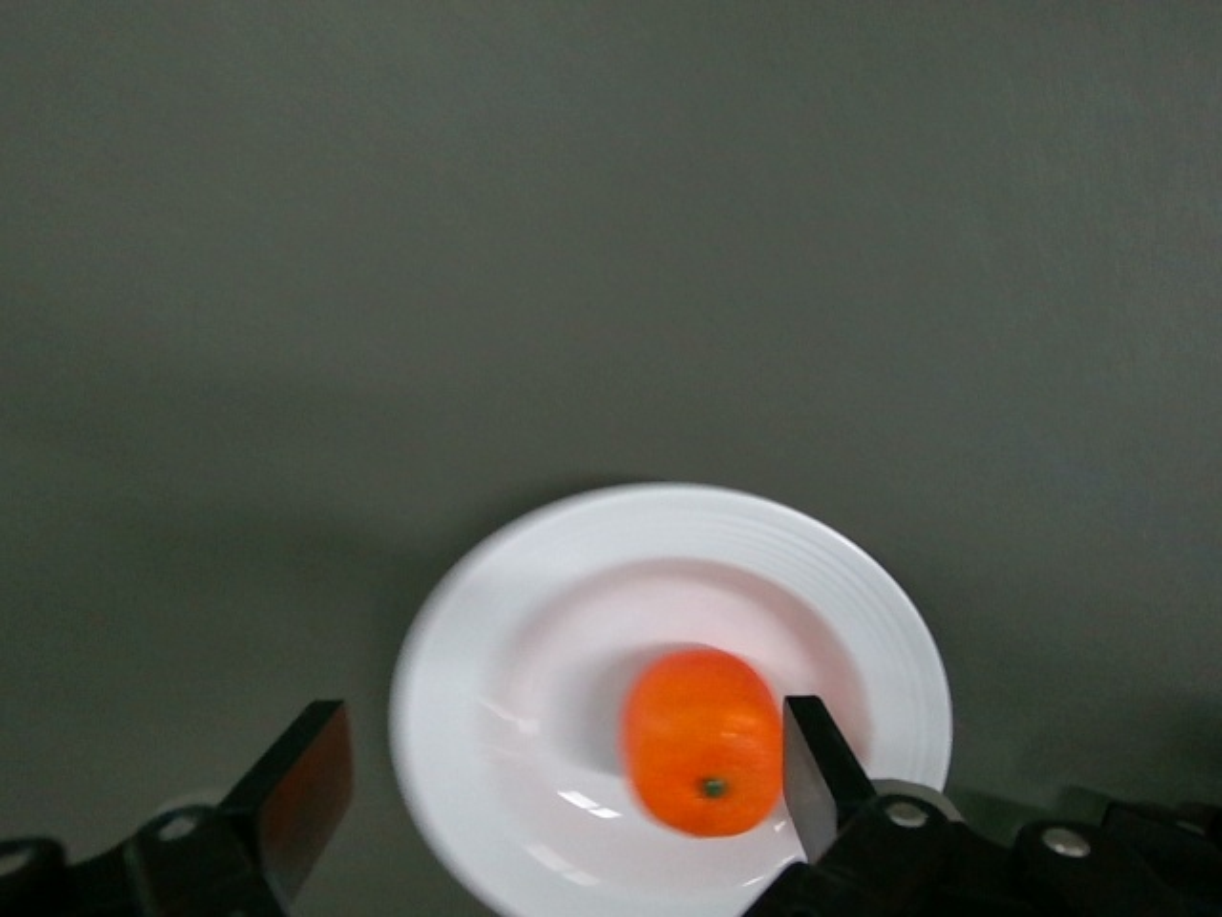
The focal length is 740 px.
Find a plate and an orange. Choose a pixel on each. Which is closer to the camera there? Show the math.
Plate: pixel (531, 639), depth ~ 31.1 cm
Orange: pixel (701, 717), depth ~ 27.5 cm
Comparison: 27.5 < 31.1
Closer to the camera: orange
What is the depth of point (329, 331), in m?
0.298
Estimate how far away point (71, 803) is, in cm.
36.3
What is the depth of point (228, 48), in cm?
27.3
